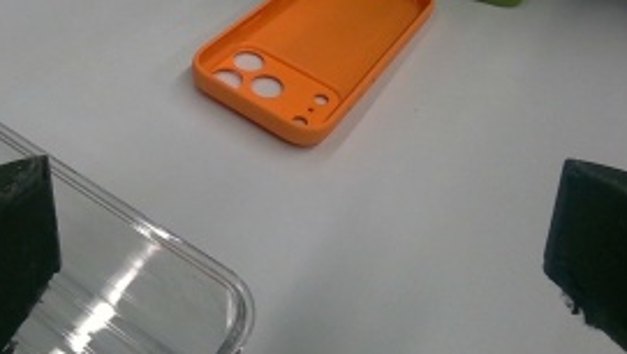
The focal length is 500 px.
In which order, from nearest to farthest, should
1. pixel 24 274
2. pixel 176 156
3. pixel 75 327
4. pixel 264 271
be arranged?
pixel 24 274, pixel 75 327, pixel 264 271, pixel 176 156

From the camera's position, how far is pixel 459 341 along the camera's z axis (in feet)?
0.63

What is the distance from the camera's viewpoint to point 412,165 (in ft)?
0.78

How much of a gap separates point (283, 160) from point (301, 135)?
0.047 ft

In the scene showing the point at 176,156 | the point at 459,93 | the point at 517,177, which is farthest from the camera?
the point at 459,93

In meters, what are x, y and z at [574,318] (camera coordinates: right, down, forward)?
(0.099, 0.054, 0.209)

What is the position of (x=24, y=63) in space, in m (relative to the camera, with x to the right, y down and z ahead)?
(-0.144, -0.056, 0.232)

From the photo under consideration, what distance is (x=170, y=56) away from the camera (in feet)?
0.83

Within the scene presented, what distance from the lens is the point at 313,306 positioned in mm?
189

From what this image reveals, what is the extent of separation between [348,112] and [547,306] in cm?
11.7

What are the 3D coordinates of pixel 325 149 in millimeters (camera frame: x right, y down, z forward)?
(5, -13, 234)

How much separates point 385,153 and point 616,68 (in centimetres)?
16.9

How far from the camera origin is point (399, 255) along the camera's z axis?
209 millimetres

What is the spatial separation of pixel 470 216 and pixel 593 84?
0.13 meters

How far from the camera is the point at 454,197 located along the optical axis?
231mm

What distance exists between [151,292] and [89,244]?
0.03 metres

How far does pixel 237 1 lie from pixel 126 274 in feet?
0.58

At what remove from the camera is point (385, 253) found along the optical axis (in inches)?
8.20

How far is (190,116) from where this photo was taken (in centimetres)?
23.0

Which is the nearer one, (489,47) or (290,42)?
(290,42)

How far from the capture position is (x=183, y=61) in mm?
252

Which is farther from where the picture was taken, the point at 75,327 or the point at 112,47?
the point at 112,47

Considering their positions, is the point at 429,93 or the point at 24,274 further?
the point at 429,93
